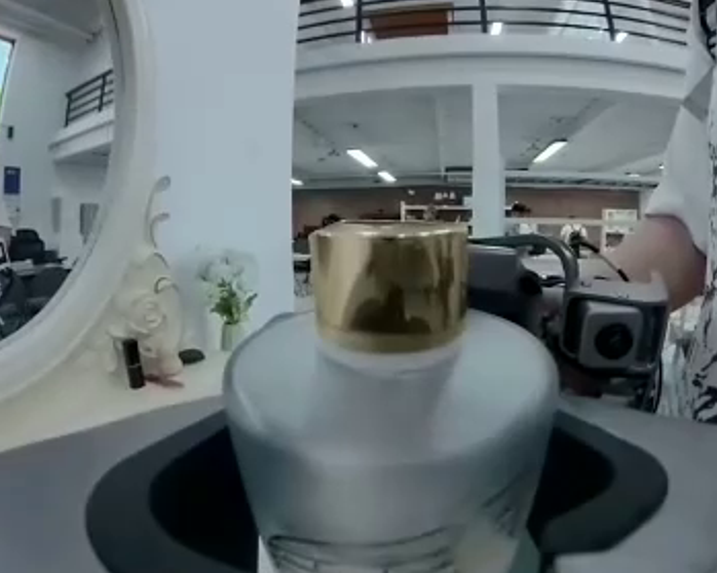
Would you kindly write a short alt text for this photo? Close-up of a gold-capped bottle in front of a white-framed mirror and flowers, inside a large room with an upper-level railing.
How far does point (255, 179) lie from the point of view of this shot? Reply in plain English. Estimated at 0.81 m.
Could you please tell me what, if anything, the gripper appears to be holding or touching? It appears to be holding, or to be positioned right around, a pale bottle with a shiny gold cap.
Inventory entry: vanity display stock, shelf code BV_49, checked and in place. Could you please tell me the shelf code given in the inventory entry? The shelf code given is BV_49.
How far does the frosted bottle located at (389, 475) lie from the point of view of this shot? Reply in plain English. Maybe 0.07 m.
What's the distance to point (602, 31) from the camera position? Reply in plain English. It's roughly 2.02 m from the lens.
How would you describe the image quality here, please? Slightly soft and grainy, with wide-angle distortion.
